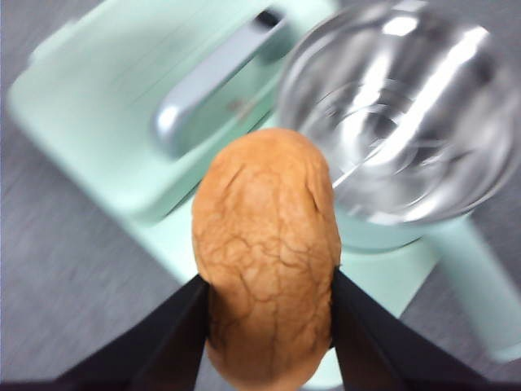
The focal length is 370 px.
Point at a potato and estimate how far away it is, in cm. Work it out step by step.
Position in the image: (266, 240)
Opposite edges: (199, 270), (339, 251)
Apparent span = sqrt((339 - 199)^2 + (270 - 251)^2) = 141 px
Physical span: about 4.5 cm
Depth = focal length * physical span / apparent span = 370 * 4.5 / 141 = 11.8 cm
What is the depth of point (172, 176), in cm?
27.3
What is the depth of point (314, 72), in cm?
27.1
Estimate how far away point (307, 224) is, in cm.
11.2
